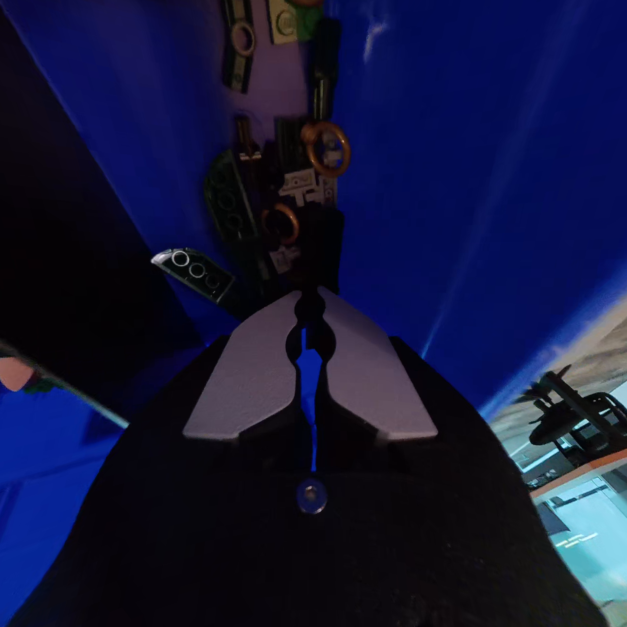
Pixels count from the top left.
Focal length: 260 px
closer one? the spot at (283,52) / the spot at (180,247)
Answer in a sentence.
The nearer to the camera, of the spot at (283,52) and the spot at (180,247), is the spot at (283,52).
How much distance separates the camera from the spot at (246,189), in millimetres? Answer in a sentence.
In this image, the depth of the spot at (246,189) is roughly 106 mm.
For the spot at (377,469) and the spot at (310,127), whose distance to the camera is larger? Answer in a sentence.
Between the spot at (377,469) and the spot at (310,127), the greater distance from the camera belongs to the spot at (310,127).
What's the range from the camera to the spot at (620,493), in millimetres? Answer in a sentence.
Measured from the camera, the spot at (620,493) is 3438 mm away.
Give me the depth of the spot at (98,414). Answer in millimetres. Answer in a sentence.
From the viewpoint of this photo, the spot at (98,414) is 142 mm away.
